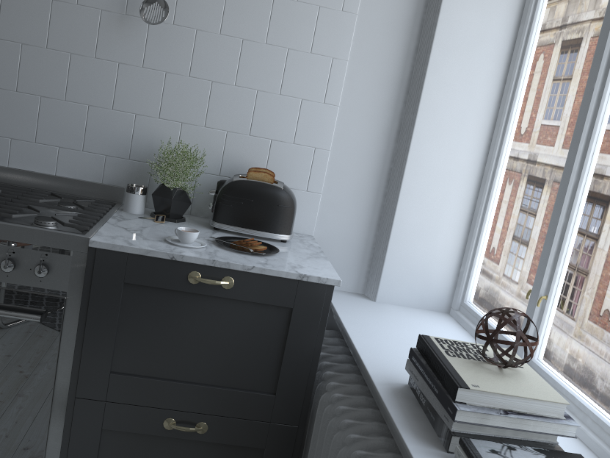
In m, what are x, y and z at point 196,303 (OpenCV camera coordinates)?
(-0.32, 0.22, 1.88)

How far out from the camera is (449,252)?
8.20 ft

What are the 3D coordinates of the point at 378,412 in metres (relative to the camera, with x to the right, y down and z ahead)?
(0.20, 0.51, 1.81)

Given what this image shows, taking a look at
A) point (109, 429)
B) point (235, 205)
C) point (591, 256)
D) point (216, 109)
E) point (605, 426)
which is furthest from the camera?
point (216, 109)

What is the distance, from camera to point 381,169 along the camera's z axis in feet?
8.19

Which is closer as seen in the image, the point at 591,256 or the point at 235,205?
the point at 591,256

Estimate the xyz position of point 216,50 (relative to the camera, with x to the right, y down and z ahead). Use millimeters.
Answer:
(-319, -641, 2334)

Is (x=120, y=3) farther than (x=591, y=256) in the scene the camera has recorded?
Yes

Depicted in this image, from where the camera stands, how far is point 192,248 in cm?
193

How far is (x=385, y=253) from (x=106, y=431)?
1168 millimetres

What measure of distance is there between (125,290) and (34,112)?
87cm

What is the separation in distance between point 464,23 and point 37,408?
1.90 m

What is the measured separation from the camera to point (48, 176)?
2336 millimetres

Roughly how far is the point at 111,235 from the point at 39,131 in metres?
0.68

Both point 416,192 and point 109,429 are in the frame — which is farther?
point 416,192

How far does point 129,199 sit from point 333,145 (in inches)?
30.5

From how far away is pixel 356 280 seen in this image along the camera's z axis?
8.44 feet

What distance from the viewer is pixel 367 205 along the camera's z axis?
8.25ft

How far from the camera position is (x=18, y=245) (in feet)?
5.87

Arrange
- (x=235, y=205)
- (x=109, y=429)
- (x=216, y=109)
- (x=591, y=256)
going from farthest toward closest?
(x=216, y=109), (x=235, y=205), (x=109, y=429), (x=591, y=256)

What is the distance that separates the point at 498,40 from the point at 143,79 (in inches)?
50.6

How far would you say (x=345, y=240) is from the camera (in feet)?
8.31

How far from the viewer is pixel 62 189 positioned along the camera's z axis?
2344mm
